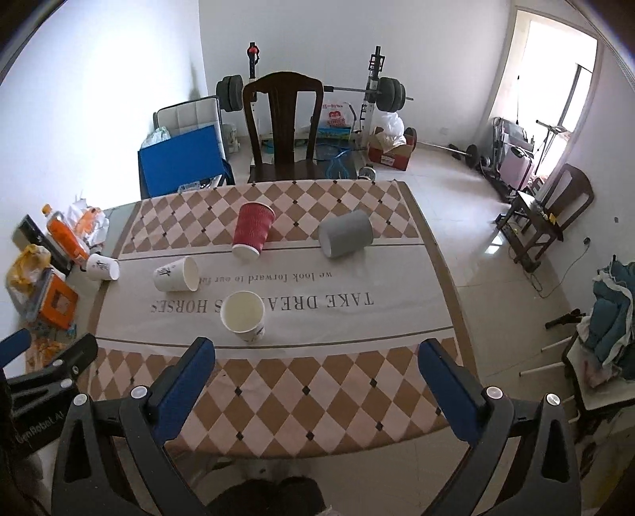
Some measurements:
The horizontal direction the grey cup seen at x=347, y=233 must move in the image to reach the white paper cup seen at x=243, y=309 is left.
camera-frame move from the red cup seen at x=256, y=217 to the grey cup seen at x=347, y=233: 195 millimeters right, 40 millimeters down and 14 millimeters back
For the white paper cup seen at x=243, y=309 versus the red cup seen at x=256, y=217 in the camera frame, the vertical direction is down.
